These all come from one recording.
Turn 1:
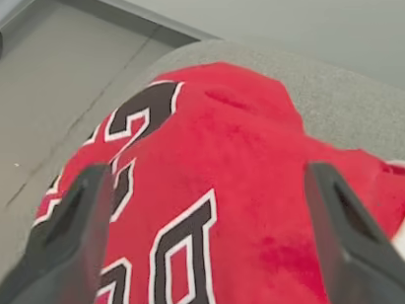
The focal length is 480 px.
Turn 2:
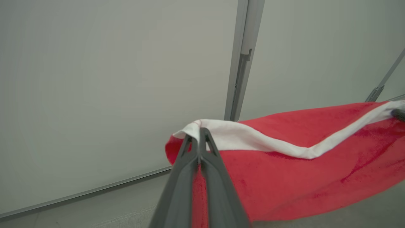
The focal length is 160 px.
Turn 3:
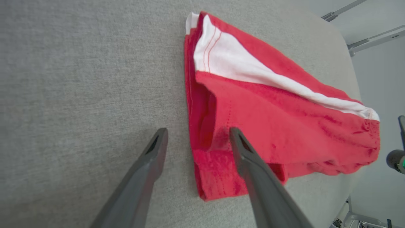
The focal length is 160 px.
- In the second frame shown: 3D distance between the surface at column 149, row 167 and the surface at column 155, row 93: 27.6cm
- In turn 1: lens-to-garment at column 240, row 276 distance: 15.4cm
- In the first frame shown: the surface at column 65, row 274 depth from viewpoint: 7.8cm
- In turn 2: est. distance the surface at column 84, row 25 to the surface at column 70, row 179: 42.1cm
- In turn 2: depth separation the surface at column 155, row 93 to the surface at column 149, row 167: 14.5cm
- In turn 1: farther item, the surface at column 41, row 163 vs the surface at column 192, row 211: the surface at column 41, row 163
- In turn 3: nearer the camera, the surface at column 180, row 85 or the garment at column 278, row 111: the surface at column 180, row 85
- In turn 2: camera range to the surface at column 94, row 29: 26.7cm
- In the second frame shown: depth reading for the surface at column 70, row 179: 43.5cm
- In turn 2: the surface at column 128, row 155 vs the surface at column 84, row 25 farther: the surface at column 128, row 155
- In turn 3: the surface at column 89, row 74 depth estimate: 9.5cm
